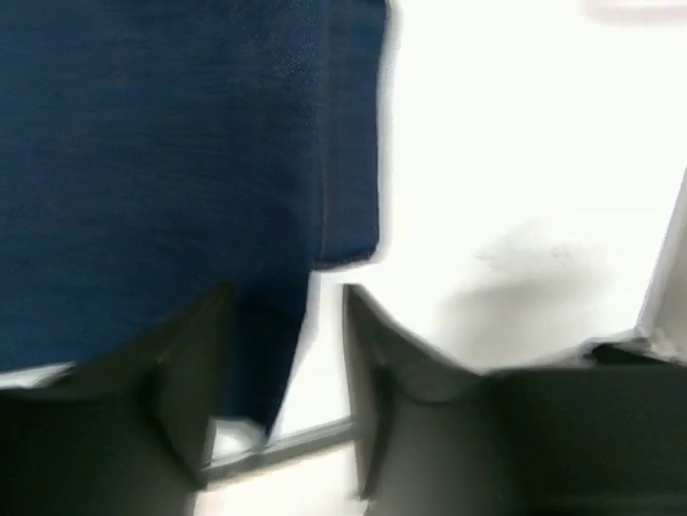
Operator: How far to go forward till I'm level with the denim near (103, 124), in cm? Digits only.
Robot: 12.9
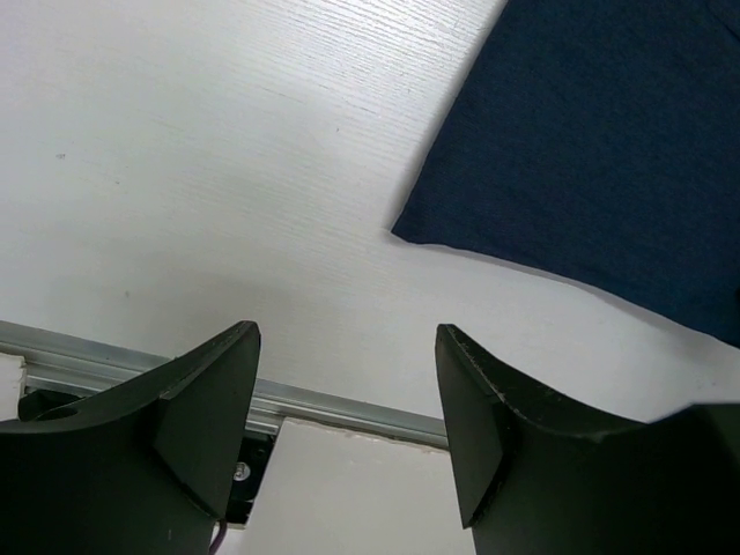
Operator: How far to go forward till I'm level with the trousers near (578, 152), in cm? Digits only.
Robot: 20.7
